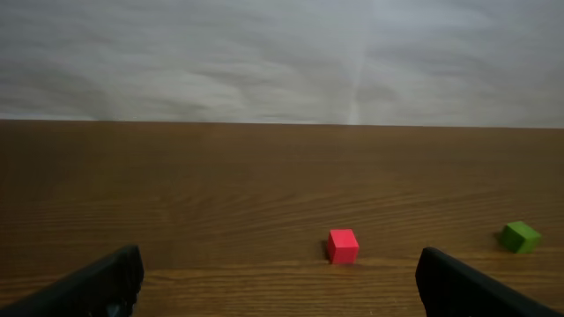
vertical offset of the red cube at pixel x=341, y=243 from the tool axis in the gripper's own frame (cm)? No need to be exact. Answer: 14 centimeters down.
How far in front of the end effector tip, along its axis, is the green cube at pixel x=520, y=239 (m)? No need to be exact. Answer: Roughly 0.20 meters.
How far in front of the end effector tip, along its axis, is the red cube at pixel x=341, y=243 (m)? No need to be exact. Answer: Roughly 0.17 meters.
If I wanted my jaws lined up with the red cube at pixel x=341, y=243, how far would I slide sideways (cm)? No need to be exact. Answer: 7 centimeters to the right.
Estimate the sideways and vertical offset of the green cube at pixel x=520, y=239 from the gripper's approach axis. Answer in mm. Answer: 288 millimeters to the right / 163 millimeters down.
